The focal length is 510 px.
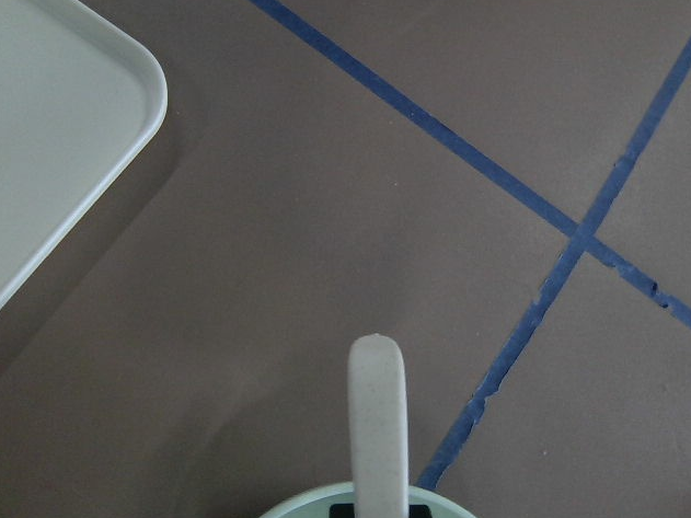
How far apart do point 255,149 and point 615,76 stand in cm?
21.5

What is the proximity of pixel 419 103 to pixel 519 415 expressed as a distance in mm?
172

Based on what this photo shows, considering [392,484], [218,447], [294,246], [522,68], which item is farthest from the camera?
[522,68]

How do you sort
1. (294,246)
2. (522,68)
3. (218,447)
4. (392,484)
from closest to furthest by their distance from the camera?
(392,484) → (218,447) → (294,246) → (522,68)

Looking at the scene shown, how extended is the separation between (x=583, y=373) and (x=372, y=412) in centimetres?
18.0

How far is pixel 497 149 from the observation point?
0.920ft

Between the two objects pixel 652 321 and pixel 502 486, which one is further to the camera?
pixel 652 321

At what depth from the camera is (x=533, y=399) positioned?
25.6 cm

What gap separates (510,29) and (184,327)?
0.807 feet

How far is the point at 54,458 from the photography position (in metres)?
0.222

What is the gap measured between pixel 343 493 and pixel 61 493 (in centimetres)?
12.6

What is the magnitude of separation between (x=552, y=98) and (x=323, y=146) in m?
0.136

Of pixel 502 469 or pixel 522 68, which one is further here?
pixel 522 68

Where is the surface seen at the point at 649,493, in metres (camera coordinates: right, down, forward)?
(0.153, 0.118, 0.255)

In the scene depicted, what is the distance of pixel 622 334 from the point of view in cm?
26.9

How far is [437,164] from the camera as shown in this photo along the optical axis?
0.274 meters

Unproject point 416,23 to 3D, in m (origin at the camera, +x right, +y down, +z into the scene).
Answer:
(0.040, -0.133, 0.289)

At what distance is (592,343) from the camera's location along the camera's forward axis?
26.6 centimetres

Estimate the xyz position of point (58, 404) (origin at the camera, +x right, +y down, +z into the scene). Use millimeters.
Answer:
(-128, 65, 226)

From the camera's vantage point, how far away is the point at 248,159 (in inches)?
10.26

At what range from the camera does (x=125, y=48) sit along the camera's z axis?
0.832 ft

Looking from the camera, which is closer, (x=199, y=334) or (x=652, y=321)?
(x=199, y=334)

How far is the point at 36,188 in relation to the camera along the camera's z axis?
241 millimetres
